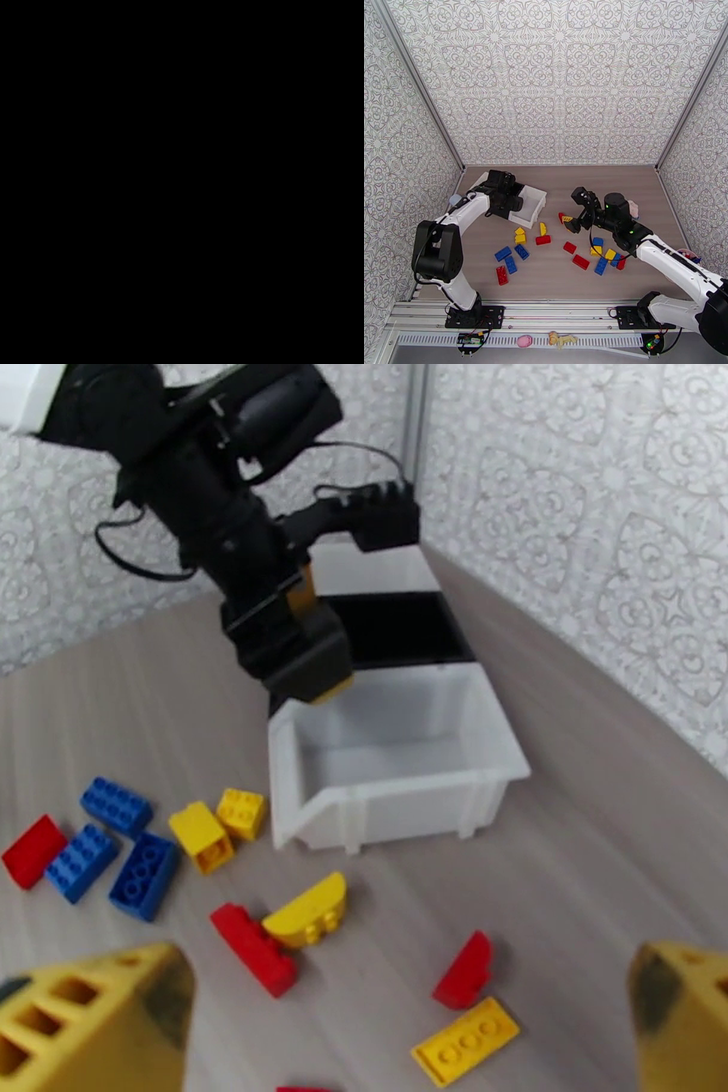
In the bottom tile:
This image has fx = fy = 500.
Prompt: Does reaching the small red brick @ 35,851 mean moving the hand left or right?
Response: Pretty sure it's left.

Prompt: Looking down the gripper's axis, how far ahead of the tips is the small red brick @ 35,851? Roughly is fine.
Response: About 7 inches.

